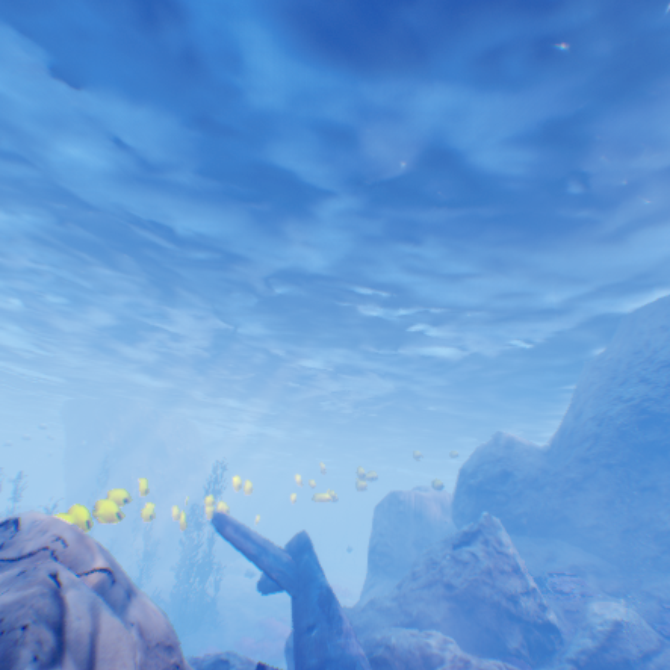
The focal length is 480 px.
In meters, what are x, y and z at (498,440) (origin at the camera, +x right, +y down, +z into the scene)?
(5.97, 3.92, 17.19)

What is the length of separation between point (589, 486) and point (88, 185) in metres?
17.4

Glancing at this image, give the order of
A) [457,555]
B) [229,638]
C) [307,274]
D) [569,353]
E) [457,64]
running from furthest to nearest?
1. [229,638]
2. [569,353]
3. [307,274]
4. [457,555]
5. [457,64]

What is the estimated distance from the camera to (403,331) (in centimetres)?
2076

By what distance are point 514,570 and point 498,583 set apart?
1.92 ft

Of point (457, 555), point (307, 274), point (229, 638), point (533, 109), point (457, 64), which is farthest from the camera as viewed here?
point (229, 638)

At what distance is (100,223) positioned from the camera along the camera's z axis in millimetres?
15674

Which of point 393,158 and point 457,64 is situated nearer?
point 457,64

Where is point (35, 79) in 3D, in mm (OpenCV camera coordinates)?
(-6245, -5249, 10960)

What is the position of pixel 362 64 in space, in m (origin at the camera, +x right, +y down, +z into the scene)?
(0.53, -4.99, 9.72)

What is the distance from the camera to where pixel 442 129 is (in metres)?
10.9

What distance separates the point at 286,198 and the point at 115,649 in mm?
11588

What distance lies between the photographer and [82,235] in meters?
16.5

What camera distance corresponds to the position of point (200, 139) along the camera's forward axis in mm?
11970

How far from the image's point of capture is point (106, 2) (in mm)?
9257

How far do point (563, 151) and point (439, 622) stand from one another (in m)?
11.1

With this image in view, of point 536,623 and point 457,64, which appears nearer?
point 457,64

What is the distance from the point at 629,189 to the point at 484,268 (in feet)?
15.1

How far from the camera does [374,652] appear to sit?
8.55m

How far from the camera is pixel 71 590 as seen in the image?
3.85 metres

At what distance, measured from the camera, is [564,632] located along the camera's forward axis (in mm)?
11589

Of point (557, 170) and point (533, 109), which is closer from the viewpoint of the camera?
point (533, 109)

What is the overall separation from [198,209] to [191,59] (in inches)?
190
